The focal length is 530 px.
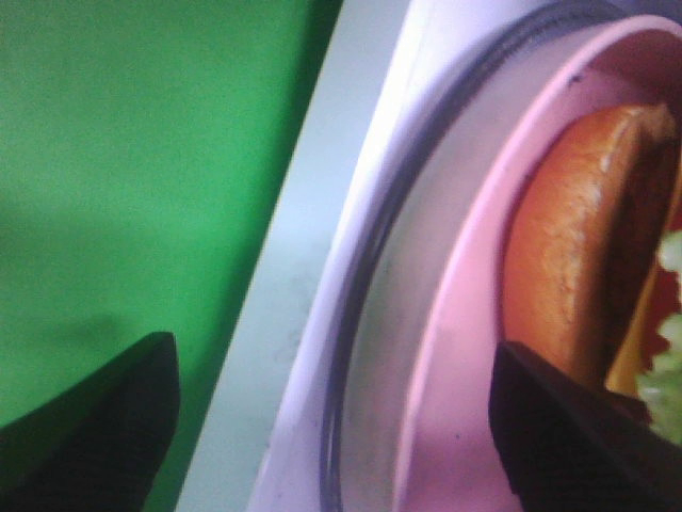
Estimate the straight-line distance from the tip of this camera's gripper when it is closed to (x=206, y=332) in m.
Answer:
0.059

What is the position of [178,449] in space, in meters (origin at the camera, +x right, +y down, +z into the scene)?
(-0.049, 0.064, 0.161)

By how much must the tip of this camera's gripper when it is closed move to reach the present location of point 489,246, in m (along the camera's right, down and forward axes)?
(0.045, -0.028, 0.045)

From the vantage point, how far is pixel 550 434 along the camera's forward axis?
9.7 centimetres

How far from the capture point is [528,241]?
0.524ft

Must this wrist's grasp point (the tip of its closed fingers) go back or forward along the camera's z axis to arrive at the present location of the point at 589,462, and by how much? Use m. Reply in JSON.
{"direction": "back", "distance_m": 0.036}

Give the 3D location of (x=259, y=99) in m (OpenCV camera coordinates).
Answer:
(-0.025, -0.042, 0.163)

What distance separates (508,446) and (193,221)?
3.97 inches

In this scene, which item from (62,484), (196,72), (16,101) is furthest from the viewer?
(196,72)

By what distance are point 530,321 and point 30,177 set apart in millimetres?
140

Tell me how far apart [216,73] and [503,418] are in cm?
11.7

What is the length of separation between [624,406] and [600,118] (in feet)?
0.280

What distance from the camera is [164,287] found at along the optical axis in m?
0.151

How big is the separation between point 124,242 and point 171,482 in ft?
0.244

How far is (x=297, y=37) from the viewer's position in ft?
0.551

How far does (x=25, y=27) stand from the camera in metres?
0.120

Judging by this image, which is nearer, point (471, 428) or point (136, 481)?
point (136, 481)

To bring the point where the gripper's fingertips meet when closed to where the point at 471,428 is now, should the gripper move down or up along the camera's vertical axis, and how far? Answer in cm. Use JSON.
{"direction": "down", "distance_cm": 3.1}

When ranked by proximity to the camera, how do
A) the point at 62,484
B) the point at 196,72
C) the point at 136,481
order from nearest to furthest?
1. the point at 62,484
2. the point at 136,481
3. the point at 196,72

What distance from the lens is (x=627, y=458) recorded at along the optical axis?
0.077 m

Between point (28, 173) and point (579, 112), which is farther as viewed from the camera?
point (579, 112)

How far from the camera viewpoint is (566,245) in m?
0.152

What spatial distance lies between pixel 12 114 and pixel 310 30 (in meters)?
0.089

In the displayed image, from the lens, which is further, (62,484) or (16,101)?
(16,101)

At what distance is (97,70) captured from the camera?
0.432 feet

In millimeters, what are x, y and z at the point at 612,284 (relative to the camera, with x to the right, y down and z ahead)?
(79, 14, 158)

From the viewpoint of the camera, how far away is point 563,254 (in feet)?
0.500
